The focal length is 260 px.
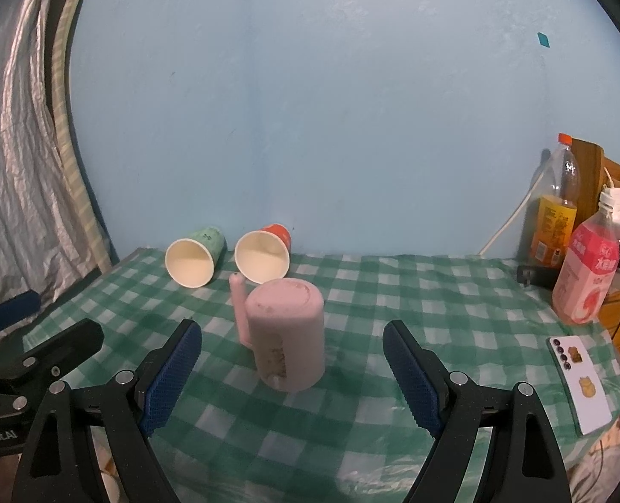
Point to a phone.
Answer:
(581, 383)

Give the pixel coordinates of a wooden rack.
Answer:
(588,178)

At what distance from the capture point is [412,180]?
1.367 feet

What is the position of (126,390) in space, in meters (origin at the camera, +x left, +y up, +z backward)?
(0.055, -0.043, -0.058)

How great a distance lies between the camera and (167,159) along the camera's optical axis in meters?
0.47

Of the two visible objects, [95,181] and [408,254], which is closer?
[408,254]

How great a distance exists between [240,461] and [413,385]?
182 mm

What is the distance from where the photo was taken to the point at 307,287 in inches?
9.18

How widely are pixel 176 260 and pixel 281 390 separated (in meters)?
0.29

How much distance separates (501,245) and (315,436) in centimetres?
47.8

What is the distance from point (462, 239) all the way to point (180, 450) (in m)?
0.53

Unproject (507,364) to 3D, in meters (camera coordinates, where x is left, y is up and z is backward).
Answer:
(-0.234, -0.129, -0.223)

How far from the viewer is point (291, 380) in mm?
227

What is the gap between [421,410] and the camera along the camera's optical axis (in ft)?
0.22

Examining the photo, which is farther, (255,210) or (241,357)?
(255,210)

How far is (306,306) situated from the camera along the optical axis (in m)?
0.21

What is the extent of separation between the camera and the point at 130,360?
257 millimetres

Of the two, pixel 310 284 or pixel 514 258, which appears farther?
pixel 514 258

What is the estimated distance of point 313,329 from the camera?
0.697 feet
